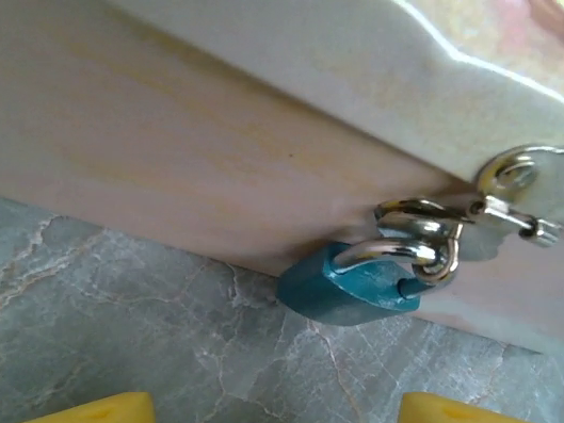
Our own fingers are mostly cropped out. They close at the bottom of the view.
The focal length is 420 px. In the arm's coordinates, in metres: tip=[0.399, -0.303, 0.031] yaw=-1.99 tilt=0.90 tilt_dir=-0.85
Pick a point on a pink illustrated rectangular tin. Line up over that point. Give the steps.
Pink illustrated rectangular tin: at (200, 128)
Spot straight below the gripper: (247, 411)
Error right in the image ≈ -0.030 m
Error up in the image ≈ 0.041 m
Image right, in the arm's axes = (cos(yaw), sin(yaw)) = (cos(-1.99), sin(-1.99)) = (-0.407, -0.913)
Image up, in the arm's axes = (-sin(yaw), cos(yaw)) = (0.913, -0.407)
Move = error right × image right + error up × image up = -0.030 × (-0.407, -0.913) + 0.041 × (0.913, -0.407) = (0.050, 0.011) m
Target = tip + move = (0.399, -0.303) + (0.050, 0.011) = (0.449, -0.292) m
Length of the move = √(0.050² + 0.011²) = 0.051 m
Lined up before the move (within 0.02 m)? 0.051 ≥ 0.02, so no
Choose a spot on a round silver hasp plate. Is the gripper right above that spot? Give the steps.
Round silver hasp plate: at (552, 186)
Spot straight below the gripper: (247, 411)
Error right in the image ≈ 0.012 m
Error up in the image ≈ 0.029 m
Image right, in the arm's axes = (cos(yaw), sin(yaw)) = (cos(-1.99), sin(-1.99)) = (-0.407, -0.913)
Image up, in the arm's axes = (-sin(yaw), cos(yaw)) = (0.913, -0.407)
Move = error right × image right + error up × image up = 0.012 × (-0.407, -0.913) + 0.029 × (0.913, -0.407) = (0.022, -0.023) m
Target = tip + move = (0.399, -0.303) + (0.022, -0.023) = (0.421, -0.326) m
Length of the move = √(0.022² + (-0.023)²) = 0.032 m
Lined up (within 0.02 m)? 0.032 ≥ 0.02, so no
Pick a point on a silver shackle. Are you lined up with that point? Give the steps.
Silver shackle: at (414, 243)
Spot straight below the gripper: (247, 411)
Error right in the image ≈ 0.008 m
Error up in the image ≈ 0.028 m
Image right, in the arm's axes = (cos(yaw), sin(yaw)) = (cos(-1.99), sin(-1.99)) = (-0.407, -0.913)
Image up, in the arm's axes = (-sin(yaw), cos(yaw)) = (0.913, -0.407)
Move = error right × image right + error up × image up = 0.008 × (-0.407, -0.913) + 0.028 × (0.913, -0.407) = (0.022, -0.019) m
Target = tip + move = (0.399, -0.303) + (0.022, -0.019) = (0.421, -0.322) m
Length of the move = √(0.022² + (-0.019)²) = 0.029 m
Lined up (within 0.02 m)? 0.029 ≥ 0.02, so no
